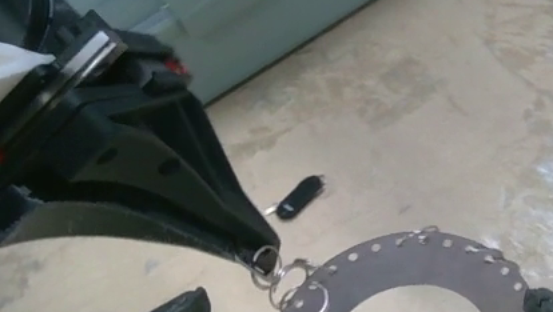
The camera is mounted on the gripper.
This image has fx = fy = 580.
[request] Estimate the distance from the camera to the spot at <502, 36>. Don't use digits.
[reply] five hundred eleven millimetres
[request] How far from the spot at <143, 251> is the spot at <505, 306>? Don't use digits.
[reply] three hundred sixty-six millimetres
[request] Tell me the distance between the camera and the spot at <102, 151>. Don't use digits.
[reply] one hundred seventy-nine millimetres
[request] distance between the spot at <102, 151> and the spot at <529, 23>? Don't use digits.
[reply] four hundred forty-nine millimetres
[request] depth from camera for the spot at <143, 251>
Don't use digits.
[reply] five hundred forty-eight millimetres
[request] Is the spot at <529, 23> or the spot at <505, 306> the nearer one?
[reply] the spot at <505, 306>
